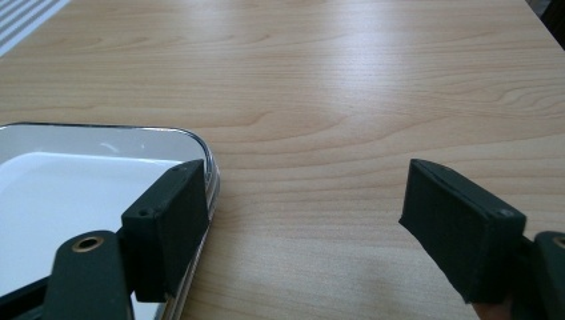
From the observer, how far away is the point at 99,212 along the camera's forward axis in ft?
0.499

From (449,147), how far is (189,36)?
232mm

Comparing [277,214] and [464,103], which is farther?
[464,103]

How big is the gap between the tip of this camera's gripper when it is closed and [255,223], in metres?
0.047

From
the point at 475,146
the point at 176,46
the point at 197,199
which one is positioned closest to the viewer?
the point at 197,199

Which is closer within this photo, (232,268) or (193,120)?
(232,268)

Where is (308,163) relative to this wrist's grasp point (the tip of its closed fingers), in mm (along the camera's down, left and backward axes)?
(-4, -6, -52)

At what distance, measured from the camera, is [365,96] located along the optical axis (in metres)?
0.193

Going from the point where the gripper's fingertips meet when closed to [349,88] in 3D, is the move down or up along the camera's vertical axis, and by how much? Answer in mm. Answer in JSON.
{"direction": "up", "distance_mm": 56}

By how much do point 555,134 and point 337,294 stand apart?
151 millimetres

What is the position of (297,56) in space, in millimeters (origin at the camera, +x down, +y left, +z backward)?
(-81, -13, -229)

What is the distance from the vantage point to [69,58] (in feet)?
0.869

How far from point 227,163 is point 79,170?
0.089 metres

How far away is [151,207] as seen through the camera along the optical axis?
0.068m

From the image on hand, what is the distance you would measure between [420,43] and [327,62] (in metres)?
0.075

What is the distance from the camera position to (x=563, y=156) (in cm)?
15.0

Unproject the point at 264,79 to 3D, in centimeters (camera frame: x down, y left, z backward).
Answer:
(-6.0, 1.3, -21.6)

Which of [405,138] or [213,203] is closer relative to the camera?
[213,203]

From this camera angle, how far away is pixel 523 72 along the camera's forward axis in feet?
0.630

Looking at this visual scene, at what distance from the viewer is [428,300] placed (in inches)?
4.58

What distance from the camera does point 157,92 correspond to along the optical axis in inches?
8.61

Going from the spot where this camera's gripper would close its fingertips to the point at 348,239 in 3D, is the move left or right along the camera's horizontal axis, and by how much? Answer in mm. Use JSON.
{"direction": "right", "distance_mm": 22}

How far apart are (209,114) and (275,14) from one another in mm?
140

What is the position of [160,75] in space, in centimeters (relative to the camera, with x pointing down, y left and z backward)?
(-6.8, 9.8, -23.2)

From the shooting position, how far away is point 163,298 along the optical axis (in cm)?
7.0

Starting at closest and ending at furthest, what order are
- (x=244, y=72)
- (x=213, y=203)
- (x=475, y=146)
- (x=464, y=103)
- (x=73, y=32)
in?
1. (x=213, y=203)
2. (x=475, y=146)
3. (x=464, y=103)
4. (x=244, y=72)
5. (x=73, y=32)

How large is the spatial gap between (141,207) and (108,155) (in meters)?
0.129
